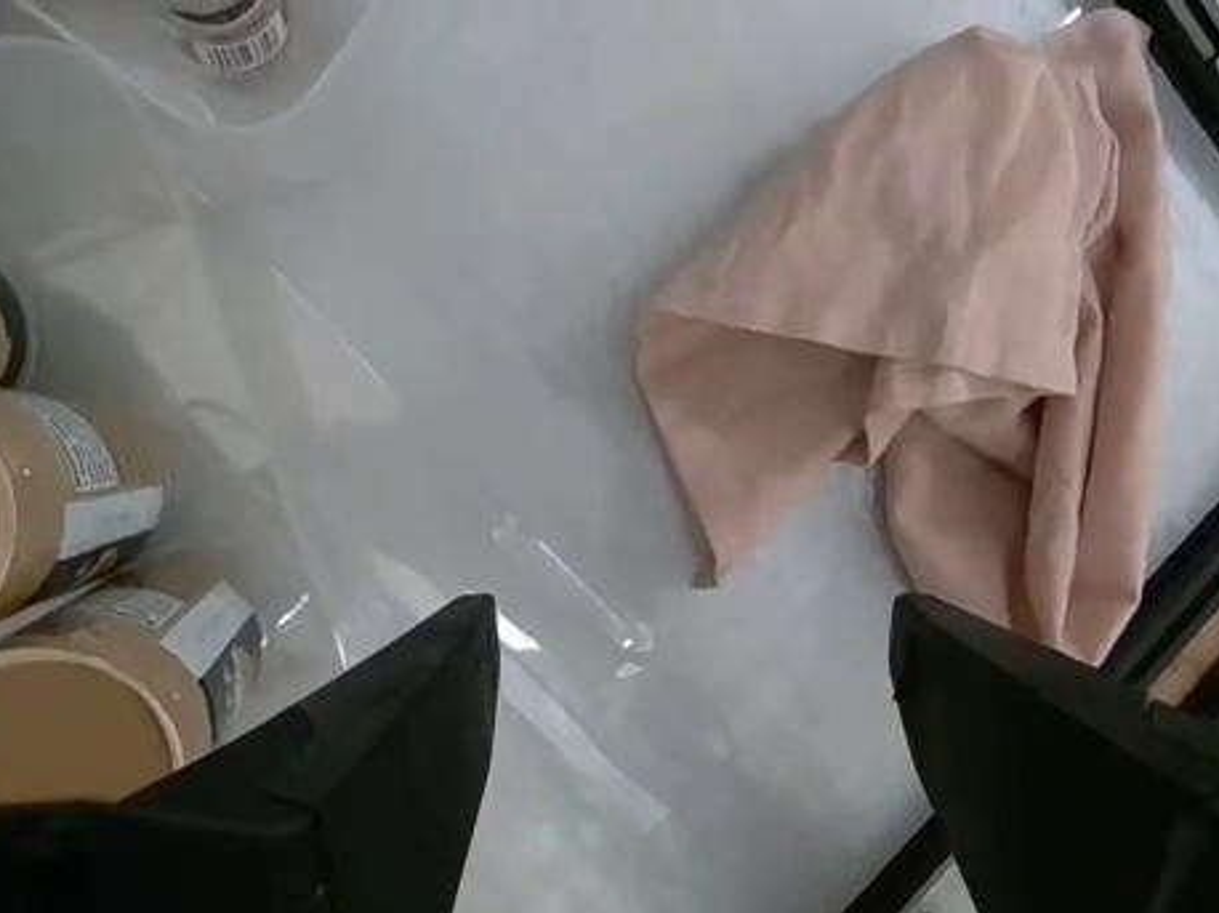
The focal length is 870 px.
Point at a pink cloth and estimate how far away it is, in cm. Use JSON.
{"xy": [911, 328], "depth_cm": 27.6}
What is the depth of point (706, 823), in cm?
33.3
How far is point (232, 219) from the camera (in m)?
0.29
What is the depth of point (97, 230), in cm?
27.8
